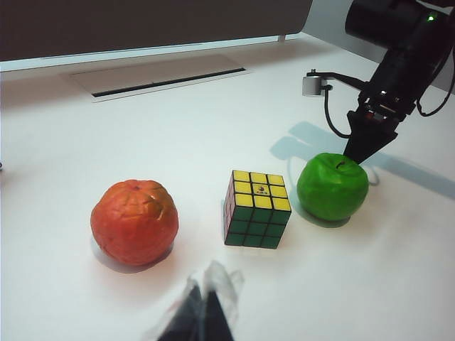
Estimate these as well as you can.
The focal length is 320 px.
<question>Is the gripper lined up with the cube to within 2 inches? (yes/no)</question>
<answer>No.</answer>
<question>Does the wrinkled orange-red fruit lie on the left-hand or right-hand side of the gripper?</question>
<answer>Left.</answer>
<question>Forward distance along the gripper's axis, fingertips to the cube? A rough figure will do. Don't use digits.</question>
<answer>Seven inches.</answer>
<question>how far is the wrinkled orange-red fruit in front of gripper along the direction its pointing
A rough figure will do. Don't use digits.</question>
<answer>Six inches.</answer>
